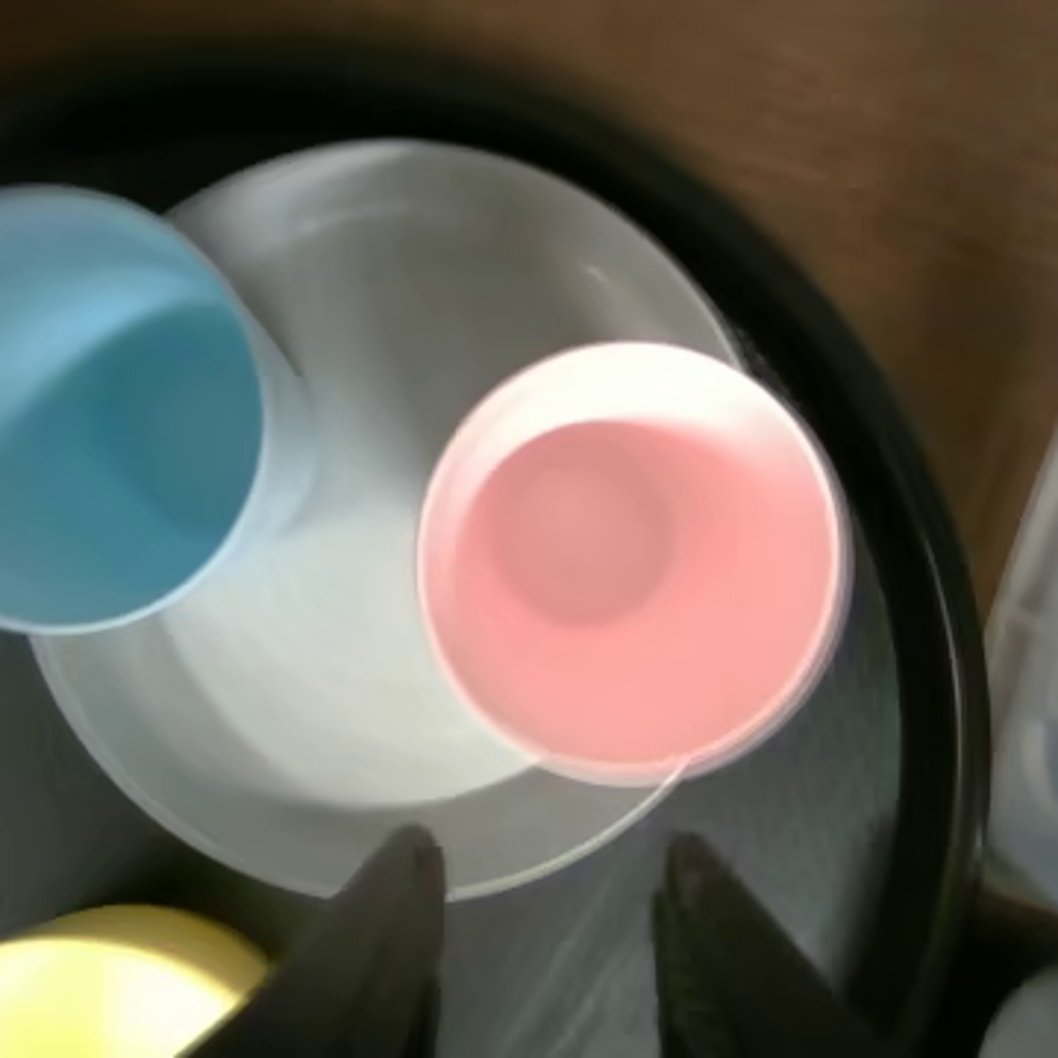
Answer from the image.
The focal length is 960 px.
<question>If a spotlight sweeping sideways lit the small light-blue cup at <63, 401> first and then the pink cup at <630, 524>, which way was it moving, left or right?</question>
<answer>Right.</answer>
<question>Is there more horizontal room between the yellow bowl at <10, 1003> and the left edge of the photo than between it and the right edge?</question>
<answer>No.</answer>
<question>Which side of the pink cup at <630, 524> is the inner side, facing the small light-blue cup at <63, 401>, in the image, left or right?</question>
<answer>Left.</answer>
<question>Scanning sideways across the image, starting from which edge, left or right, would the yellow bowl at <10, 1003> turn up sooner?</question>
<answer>Left.</answer>
